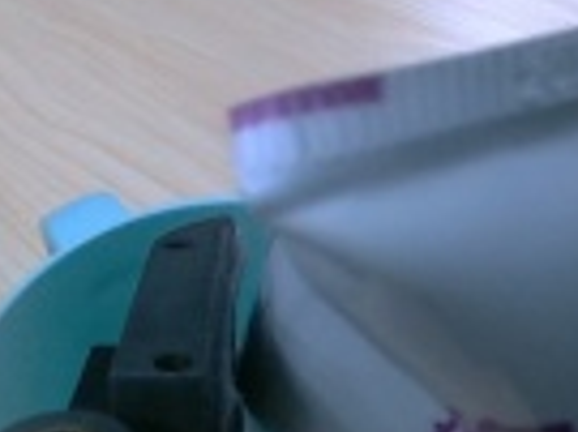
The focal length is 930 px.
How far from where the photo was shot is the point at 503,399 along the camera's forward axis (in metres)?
0.067

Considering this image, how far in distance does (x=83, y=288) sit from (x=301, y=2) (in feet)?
0.886

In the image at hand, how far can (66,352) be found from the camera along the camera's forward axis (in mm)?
171

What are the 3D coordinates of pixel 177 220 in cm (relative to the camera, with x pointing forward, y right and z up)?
(17.3, -2.1, -0.1)

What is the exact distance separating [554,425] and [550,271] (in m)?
0.014

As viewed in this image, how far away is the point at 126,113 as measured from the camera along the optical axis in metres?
0.368

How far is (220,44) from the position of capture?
397 mm

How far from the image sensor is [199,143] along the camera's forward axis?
1.149ft

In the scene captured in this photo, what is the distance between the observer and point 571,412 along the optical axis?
0.067 m

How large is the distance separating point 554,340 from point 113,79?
0.341 meters

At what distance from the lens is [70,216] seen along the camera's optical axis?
18.3 cm

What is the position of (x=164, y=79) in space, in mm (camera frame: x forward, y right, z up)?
(382, -51, 56)

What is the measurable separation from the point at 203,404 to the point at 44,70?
344mm

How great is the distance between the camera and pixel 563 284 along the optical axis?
6.1 cm

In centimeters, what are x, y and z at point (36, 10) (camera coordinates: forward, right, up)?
(43.5, -11.8, 9.6)

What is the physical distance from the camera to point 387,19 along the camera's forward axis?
1.305 feet

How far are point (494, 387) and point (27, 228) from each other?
0.279 m
